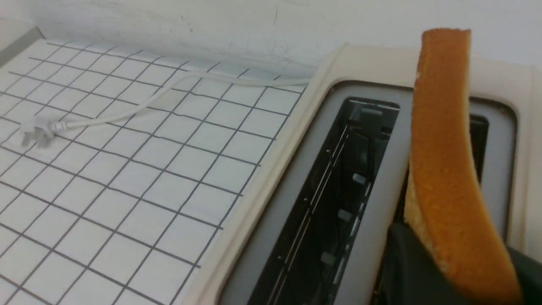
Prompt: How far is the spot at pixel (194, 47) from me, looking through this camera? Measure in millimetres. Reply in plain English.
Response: The spot at pixel (194, 47) is at a depth of 497 mm.

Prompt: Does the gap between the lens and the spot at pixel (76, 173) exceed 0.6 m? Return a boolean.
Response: false

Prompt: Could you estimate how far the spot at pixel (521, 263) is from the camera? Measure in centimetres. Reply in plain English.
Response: The camera is separated from the spot at pixel (521, 263) by 7.9 cm.

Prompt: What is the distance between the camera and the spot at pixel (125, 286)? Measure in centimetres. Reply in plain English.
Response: The distance from the camera to the spot at pixel (125, 286) is 31.9 cm.

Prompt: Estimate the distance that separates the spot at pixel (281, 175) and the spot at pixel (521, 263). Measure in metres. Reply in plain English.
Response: A straight line from the spot at pixel (281, 175) to the spot at pixel (521, 263) would be 0.100 m long.

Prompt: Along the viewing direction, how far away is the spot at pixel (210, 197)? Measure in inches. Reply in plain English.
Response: The spot at pixel (210, 197) lies at roughly 14.3 in from the camera.

